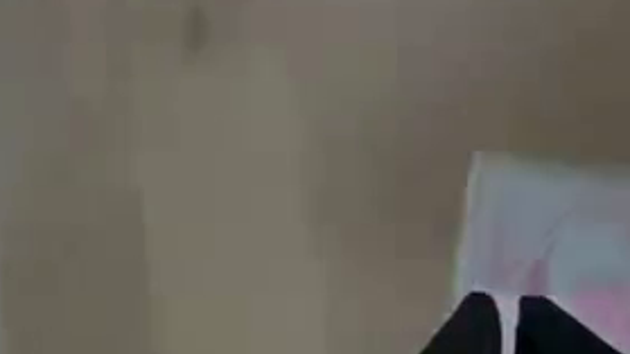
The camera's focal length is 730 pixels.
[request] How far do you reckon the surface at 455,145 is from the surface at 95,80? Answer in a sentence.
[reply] In the real scene, the surface at 455,145 and the surface at 95,80 are separated by 8.8 cm, point to point.
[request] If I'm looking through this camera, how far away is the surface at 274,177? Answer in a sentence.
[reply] The distance between the lens and the surface at 274,177 is 17.9 cm.
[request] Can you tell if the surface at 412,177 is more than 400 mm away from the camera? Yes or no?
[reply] No.
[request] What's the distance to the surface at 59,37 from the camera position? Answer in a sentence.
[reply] From the viewpoint of this photo, the surface at 59,37 is 18.9 cm away.
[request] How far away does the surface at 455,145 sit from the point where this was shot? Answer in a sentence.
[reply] The surface at 455,145 lies at roughly 16.5 cm from the camera.
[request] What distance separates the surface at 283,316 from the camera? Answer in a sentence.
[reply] The surface at 283,316 appears at a camera distance of 18.4 cm.
